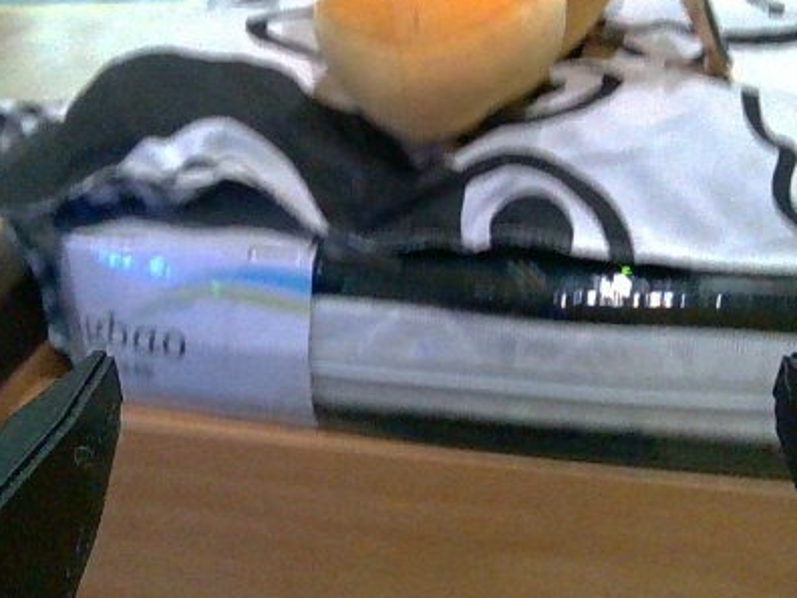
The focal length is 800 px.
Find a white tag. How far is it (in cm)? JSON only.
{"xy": [200, 311], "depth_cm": 32.9}
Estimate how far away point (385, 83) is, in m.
0.30
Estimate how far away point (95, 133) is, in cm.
34.5
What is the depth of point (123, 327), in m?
0.34
